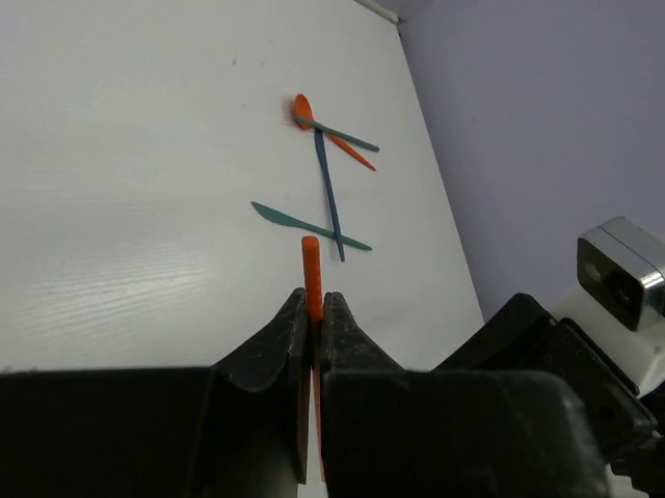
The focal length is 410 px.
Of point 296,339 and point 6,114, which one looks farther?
point 6,114

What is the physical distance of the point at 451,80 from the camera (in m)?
0.809

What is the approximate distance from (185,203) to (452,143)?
0.623 meters

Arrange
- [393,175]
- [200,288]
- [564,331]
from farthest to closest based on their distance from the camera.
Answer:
[393,175] > [200,288] > [564,331]

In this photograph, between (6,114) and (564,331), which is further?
(6,114)

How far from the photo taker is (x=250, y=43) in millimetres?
469

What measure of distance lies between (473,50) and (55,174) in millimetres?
756

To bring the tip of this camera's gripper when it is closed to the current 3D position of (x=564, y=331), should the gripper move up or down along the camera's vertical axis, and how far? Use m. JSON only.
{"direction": "down", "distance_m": 0.023}

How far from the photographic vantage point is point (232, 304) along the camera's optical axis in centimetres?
36.3

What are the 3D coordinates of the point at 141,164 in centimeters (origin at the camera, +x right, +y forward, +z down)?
(-15.9, 33.1, -7.4)

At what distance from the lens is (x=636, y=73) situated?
628 millimetres

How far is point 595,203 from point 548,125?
16.0cm

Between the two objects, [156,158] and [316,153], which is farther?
[316,153]

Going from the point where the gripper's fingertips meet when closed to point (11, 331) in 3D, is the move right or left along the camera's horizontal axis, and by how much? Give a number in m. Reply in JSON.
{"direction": "left", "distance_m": 0.189}

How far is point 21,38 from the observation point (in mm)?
288

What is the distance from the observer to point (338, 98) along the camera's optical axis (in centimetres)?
57.7

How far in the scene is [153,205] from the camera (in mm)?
330

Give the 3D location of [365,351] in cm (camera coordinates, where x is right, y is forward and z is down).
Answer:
(0.7, 8.9, 2.1)

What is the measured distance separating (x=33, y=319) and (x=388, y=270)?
0.406 metres

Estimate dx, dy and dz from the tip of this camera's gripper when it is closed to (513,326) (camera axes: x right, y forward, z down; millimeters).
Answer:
(101, 67, 22)

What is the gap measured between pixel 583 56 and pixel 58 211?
0.777 metres

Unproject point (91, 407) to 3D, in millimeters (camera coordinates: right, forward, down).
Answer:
(-20, 32, 12)

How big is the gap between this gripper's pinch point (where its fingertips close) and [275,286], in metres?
0.262

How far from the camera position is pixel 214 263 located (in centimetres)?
36.0

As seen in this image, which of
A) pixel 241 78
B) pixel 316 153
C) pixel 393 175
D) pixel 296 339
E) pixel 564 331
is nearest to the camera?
pixel 296 339

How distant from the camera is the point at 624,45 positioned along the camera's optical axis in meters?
0.633

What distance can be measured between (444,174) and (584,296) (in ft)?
2.197
